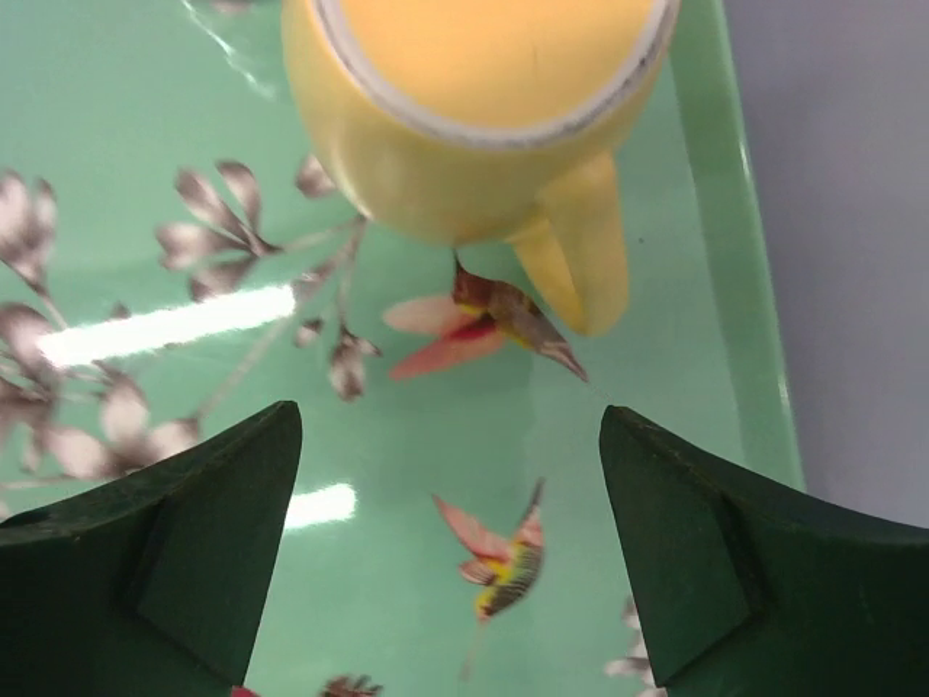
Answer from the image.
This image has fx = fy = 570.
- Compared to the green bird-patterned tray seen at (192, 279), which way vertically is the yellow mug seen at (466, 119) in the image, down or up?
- Up
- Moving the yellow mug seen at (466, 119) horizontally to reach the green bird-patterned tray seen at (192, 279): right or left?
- Left
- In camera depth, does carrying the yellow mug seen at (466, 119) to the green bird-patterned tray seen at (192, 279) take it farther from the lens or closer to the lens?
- Farther
